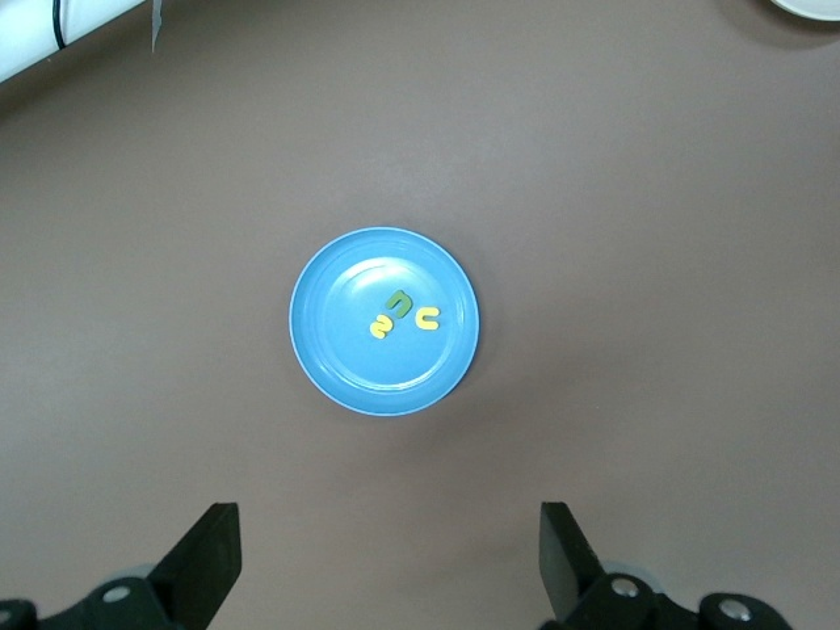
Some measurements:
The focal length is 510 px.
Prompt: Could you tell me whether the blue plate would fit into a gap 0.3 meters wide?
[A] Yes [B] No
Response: [A] Yes

